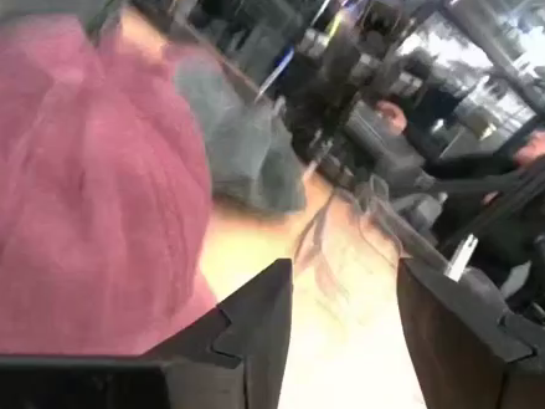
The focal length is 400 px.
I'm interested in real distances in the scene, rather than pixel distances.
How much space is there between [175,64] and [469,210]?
0.598m

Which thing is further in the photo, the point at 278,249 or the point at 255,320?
the point at 278,249

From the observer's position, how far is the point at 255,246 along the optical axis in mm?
424

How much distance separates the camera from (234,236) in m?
0.410

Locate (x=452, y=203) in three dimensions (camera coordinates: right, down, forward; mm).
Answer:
(362, -2, 785)

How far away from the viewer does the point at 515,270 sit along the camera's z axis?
55.09 inches

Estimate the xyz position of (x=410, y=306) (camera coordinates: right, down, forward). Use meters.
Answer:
(0.033, 0.024, 0.093)

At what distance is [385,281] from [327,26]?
0.370 meters

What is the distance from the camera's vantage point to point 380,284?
57.4 cm

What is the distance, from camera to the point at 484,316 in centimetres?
6.9

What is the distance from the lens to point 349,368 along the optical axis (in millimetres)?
380

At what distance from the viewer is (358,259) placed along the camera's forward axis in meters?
0.579

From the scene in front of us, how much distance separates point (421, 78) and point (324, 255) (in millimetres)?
280

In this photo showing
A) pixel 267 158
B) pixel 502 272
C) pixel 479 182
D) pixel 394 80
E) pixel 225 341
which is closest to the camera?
pixel 225 341

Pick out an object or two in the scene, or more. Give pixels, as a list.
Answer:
- maroon cap (34, 200)

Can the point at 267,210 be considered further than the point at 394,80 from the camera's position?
No

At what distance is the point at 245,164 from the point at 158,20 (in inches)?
19.07

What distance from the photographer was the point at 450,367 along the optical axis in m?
0.075
